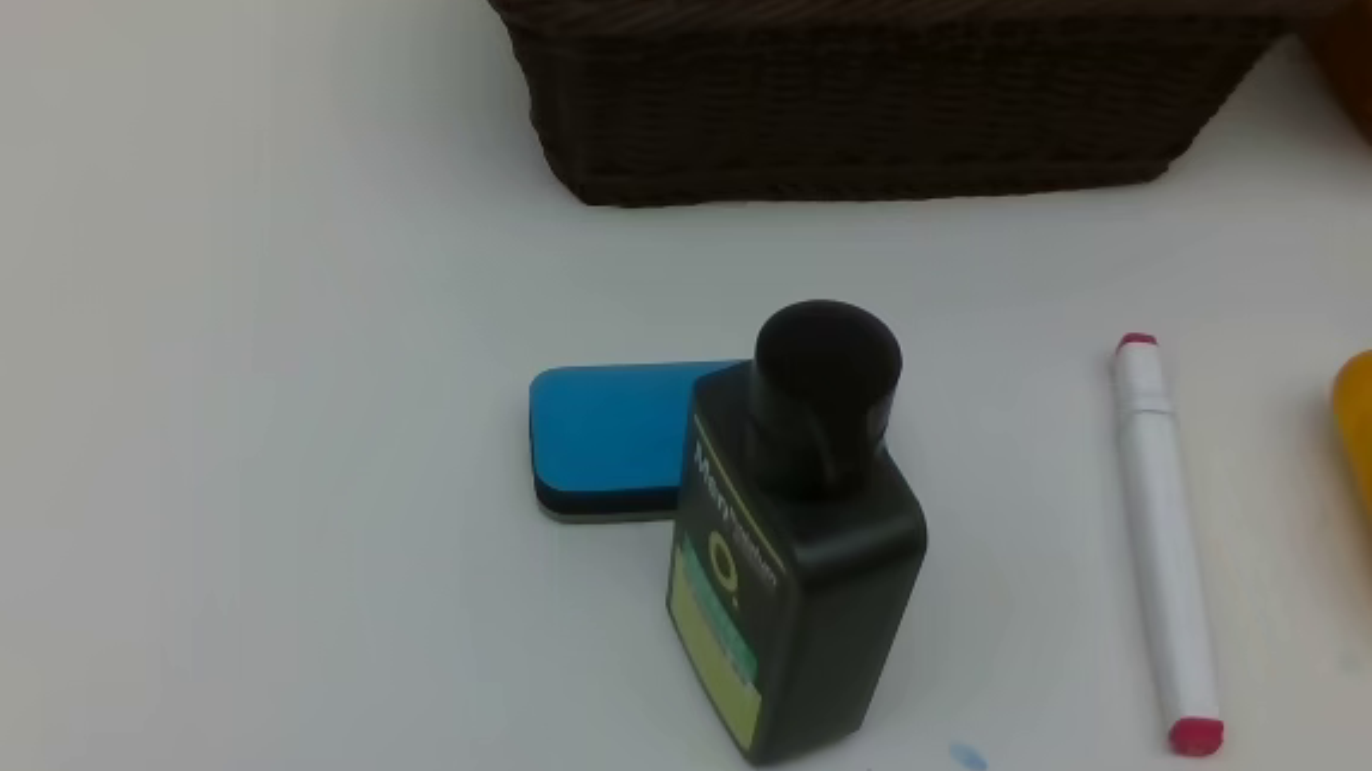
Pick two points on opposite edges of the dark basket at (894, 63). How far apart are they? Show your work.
Real size ≈ 24.9 cm
Opposite edges: (518, 62), (1258, 62)
Apparent size = 1258 - 518 = 740 px
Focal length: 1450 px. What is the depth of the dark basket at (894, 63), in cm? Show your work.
Distance = focal length × real size / apparent size = 1450 × 24.9 / 740 = 48.8 cm
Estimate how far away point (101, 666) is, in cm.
40.8
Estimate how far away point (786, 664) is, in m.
0.351
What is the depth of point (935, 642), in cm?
42.9
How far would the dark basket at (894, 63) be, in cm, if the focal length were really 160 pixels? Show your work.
Distance = focal length × real size / apparent size = 160 × 24.9 / 740 = 5.4 cm
